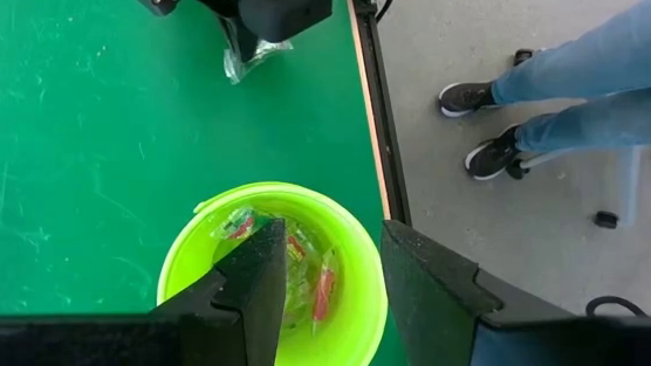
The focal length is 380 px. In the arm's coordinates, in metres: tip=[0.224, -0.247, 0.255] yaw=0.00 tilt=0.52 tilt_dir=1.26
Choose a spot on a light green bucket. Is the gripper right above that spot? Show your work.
Light green bucket: pixel (333, 353)
Where the gripper would land: (267, 228)
Offset right in the image ≈ 0.040 m
Offset up in the image ≈ -0.088 m
Image right, in the arm's axes = (cos(yaw), sin(yaw)) = (cos(0.00), sin(0.00)) = (1.000, 0.000)
Image up, in the arm's axes = (-sin(yaw), cos(yaw)) = (0.000, 1.000)
Move = offset right × image right + offset up × image up = 0.040 × (1.000, 0.000) + (-0.088) × (0.000, 1.000) = (0.040, -0.088) m
Goal = tip + move = (0.224, -0.247) + (0.040, -0.088) = (0.264, -0.335) m
Length of the move = √(0.040² + (-0.088)²) = 0.097 m
Lined up (within 0.02 m)? 0.097 ≥ 0.02, so no
